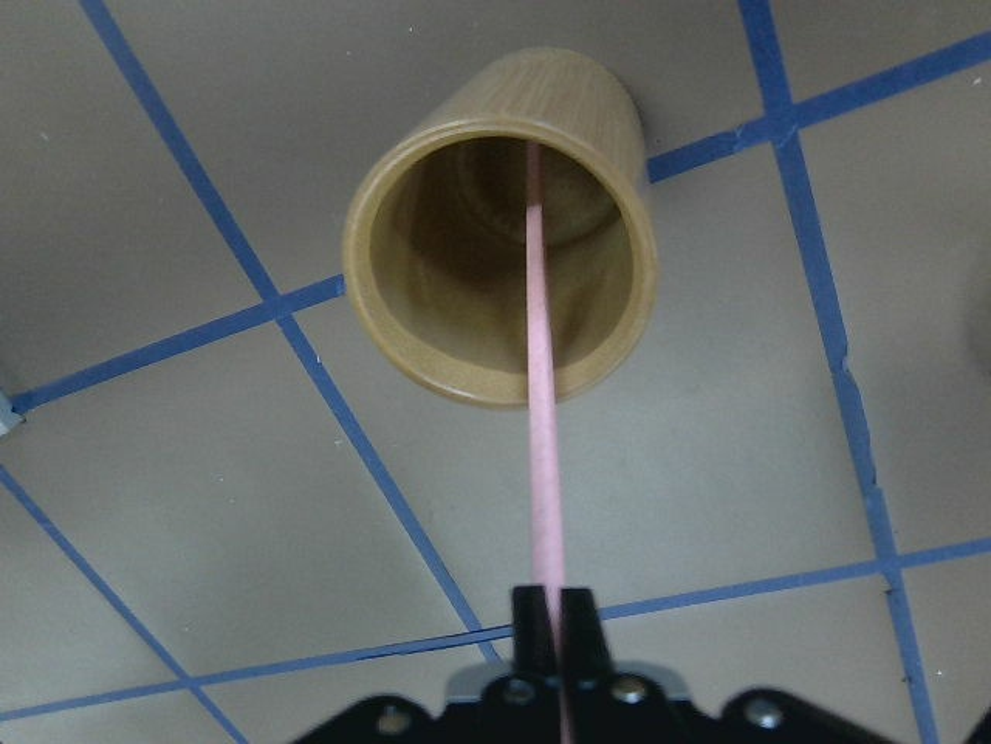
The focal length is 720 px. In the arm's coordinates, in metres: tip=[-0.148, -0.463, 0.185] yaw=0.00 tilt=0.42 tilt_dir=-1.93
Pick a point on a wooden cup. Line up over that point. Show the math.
Wooden cup: at (435, 248)
Where the gripper would land: (587, 310)
Gap right in the image: about -0.051 m
Gap up in the image: about 0.049 m
Image right, in the arm's axes = (cos(yaw), sin(yaw)) = (cos(0.00), sin(0.00)) = (1.000, 0.000)
Image up, in the arm's axes = (-sin(yaw), cos(yaw)) = (0.000, 1.000)
Move = gap right * image right + gap up * image up = -0.051 * (1.000, 0.000) + 0.049 * (0.000, 1.000) = (-0.051, 0.049) m
Goal = tip + move = (-0.148, -0.463) + (-0.051, 0.049) = (-0.199, -0.414) m
Length of the move = sqrt((-0.051)^2 + 0.049^2) = 0.071 m
Lined up to begin with (within 0.02 m)? 0.071 >= 0.02, so no
